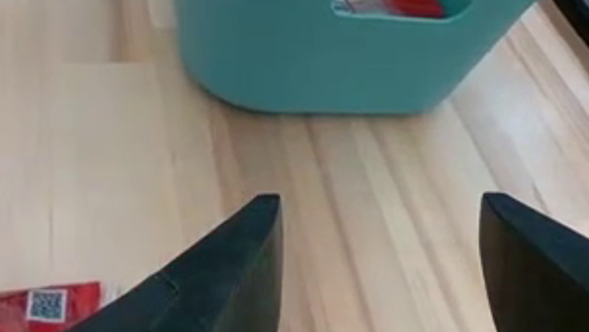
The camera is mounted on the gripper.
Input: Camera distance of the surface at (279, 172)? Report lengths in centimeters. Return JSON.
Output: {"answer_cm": 29.5}
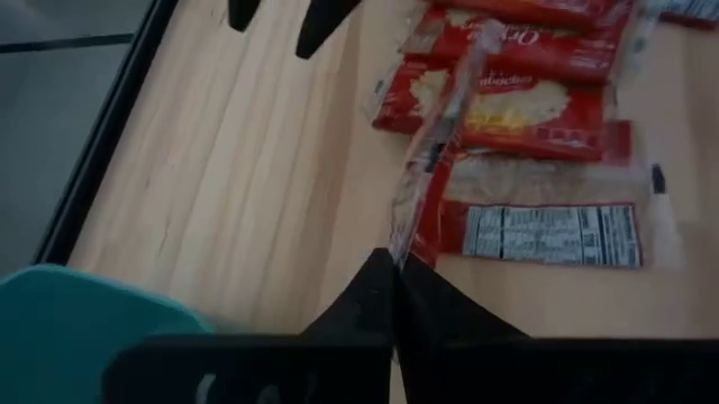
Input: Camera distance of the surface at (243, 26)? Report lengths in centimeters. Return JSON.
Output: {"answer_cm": 19.5}
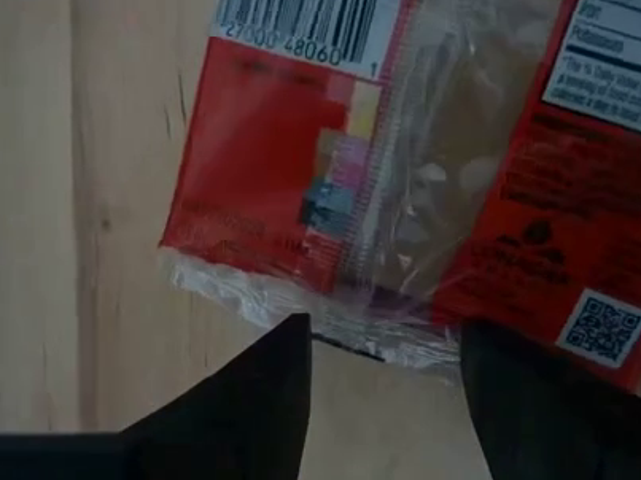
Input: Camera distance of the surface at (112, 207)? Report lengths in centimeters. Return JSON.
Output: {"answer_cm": 13.3}
